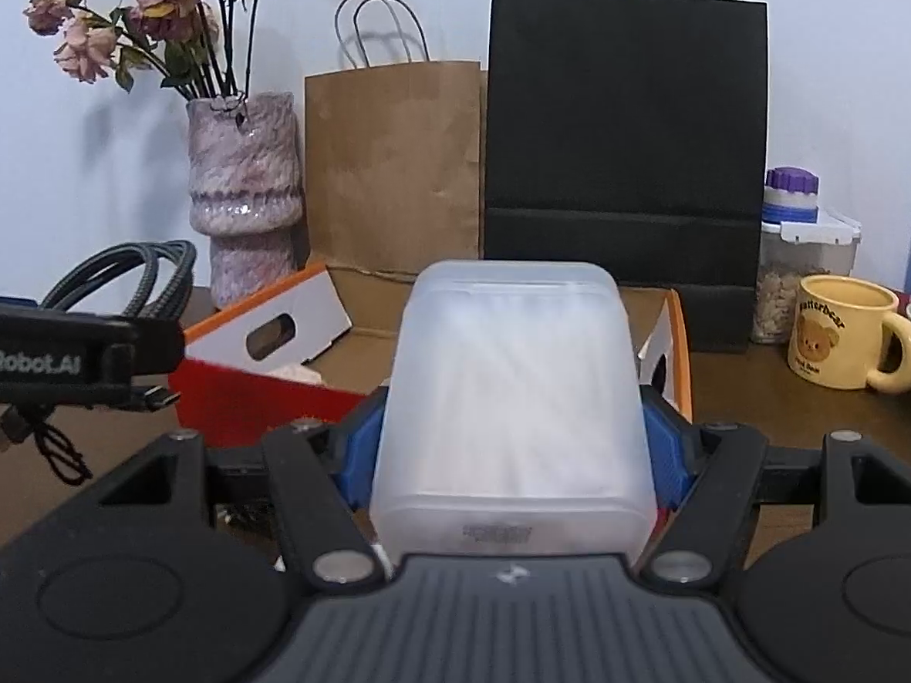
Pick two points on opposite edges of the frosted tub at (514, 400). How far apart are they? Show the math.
True size ~ 5.2 cm
Edges: (387, 406), (642, 410)
Apparent size = sqrt((642 - 387)**2 + (410 - 406)**2) = 255 px
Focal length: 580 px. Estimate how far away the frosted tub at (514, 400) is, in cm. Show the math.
Distance from the camera = focal length * true size / apparent size = 580 * 5.2 / 255 = 11.8 cm
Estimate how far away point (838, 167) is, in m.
0.572
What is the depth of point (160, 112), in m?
0.661
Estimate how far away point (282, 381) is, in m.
0.300
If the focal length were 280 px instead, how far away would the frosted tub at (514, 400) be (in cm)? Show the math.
Distance from the camera = focal length * true size / apparent size = 280 * 5.2 / 255 = 5.7 cm
